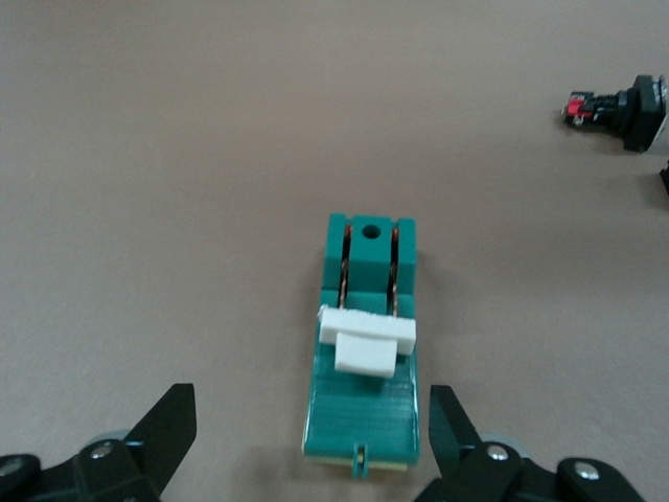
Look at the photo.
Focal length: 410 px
Check which of pixel (129, 352) and pixel (631, 264) is farther from the camera. Tell me briefly.
Answer:
Pixel (631, 264), I'd say.
Quick one: depth of pixel (478, 141)? Answer in a sentence.
Answer:
The depth is 303 mm.
Am I right that pixel (525, 112) is closer to the camera than pixel (399, 328), or not?
Answer:
No
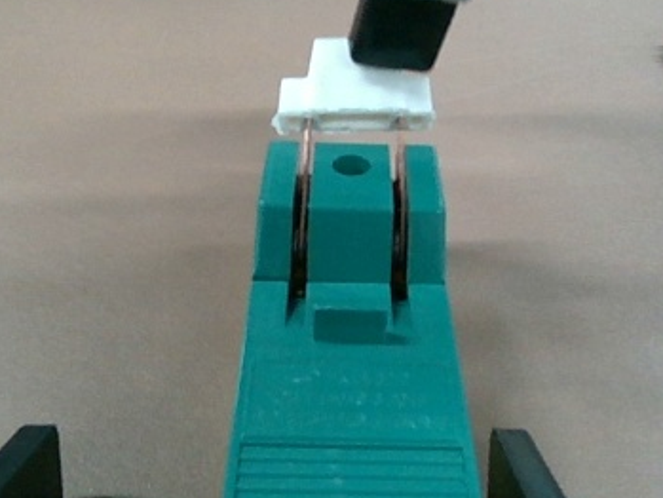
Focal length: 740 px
Check which of pixel (483, 407) and pixel (8, 33) is farther from the camera. Tell me briefly.
Answer:
Pixel (8, 33), I'd say.
Quick one: depth of pixel (369, 447)? Answer in a sentence.
Answer:
The depth is 128 mm.
Am I right that pixel (173, 476) is closer to the camera than pixel (238, 172), or not?
Answer:
Yes
